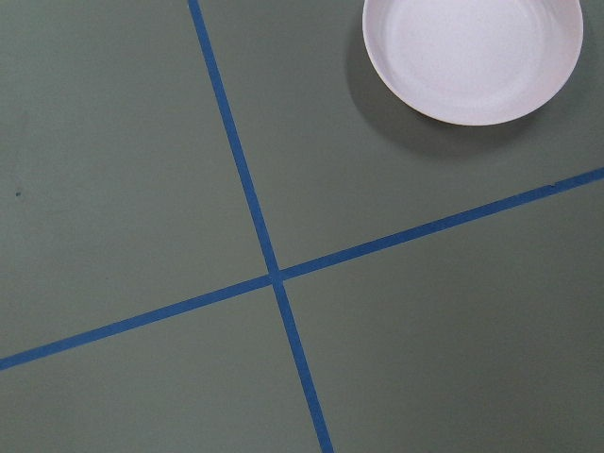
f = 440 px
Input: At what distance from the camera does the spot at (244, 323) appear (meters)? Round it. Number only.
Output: 0.41
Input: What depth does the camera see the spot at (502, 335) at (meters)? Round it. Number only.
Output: 0.39
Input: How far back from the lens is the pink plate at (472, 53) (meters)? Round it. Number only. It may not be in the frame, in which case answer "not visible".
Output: 0.42
